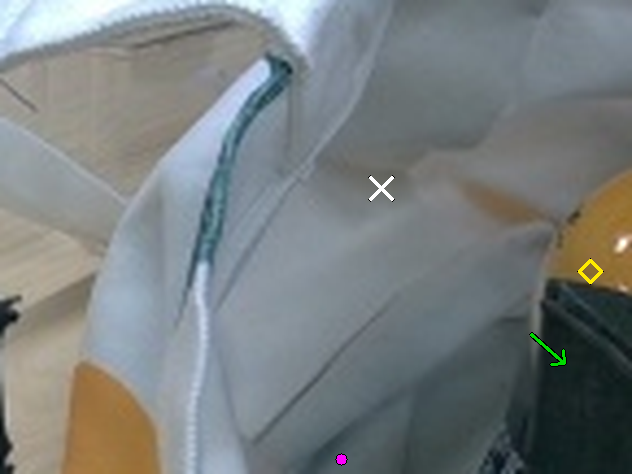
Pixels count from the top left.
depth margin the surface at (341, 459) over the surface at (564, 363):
16.8 centimetres
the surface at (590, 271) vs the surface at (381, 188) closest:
The surface at (590, 271)
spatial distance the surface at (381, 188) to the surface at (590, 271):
15.7 centimetres
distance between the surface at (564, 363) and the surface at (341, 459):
17.6 centimetres
